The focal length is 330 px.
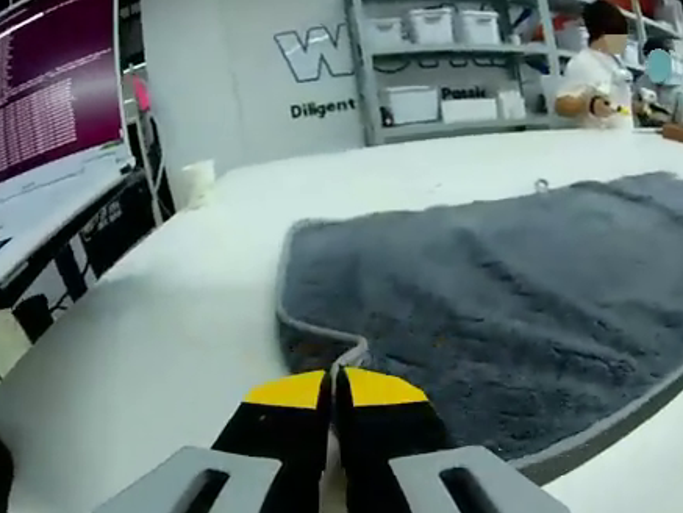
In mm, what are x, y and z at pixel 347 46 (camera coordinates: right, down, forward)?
(63, -1677, 2284)

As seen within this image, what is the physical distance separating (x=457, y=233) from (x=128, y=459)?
0.326m

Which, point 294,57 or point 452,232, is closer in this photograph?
point 452,232

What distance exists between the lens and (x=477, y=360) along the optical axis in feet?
0.545

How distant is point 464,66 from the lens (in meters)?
2.400

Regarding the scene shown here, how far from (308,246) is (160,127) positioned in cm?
250.4

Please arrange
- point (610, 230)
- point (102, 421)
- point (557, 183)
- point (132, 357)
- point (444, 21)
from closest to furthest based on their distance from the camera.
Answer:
point (102, 421), point (132, 357), point (610, 230), point (557, 183), point (444, 21)

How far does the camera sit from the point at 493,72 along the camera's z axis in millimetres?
2427

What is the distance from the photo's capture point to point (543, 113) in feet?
7.630

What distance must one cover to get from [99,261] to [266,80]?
1.854 m

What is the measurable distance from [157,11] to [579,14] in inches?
152.68

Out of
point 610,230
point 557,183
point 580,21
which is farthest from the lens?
point 580,21

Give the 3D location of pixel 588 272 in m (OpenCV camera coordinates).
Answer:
(0.196, 0.018, 0.211)

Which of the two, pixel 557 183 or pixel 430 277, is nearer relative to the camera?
pixel 430 277

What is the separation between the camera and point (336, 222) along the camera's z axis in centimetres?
39.3

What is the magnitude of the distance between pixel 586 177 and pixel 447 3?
2684 mm

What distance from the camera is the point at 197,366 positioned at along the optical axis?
19.7 centimetres

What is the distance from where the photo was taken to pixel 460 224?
0.339 m

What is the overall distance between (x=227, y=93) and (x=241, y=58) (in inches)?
13.18

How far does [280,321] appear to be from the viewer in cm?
23.0

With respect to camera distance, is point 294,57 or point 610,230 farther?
point 294,57

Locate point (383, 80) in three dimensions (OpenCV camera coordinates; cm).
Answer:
(35.5, -141.9, 241.7)

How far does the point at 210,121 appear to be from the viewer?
2263mm
